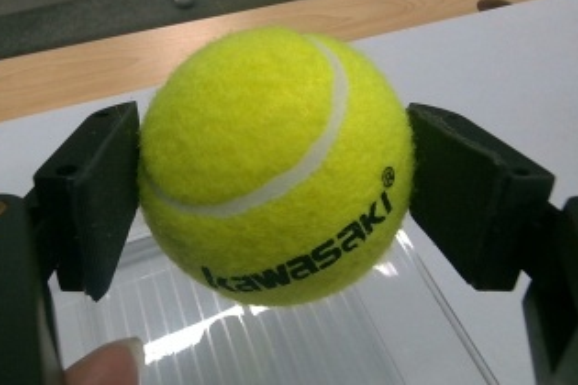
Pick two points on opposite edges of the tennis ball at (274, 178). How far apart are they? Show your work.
True size ~ 5.3 cm
Edge pixels: (264, 303), (287, 30)
Size in pixels = sqrt((287 - 264)**2 + (303 - 30)**2) = 274 px
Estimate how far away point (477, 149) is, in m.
0.075
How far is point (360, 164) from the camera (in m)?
0.066
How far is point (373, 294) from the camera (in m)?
0.236
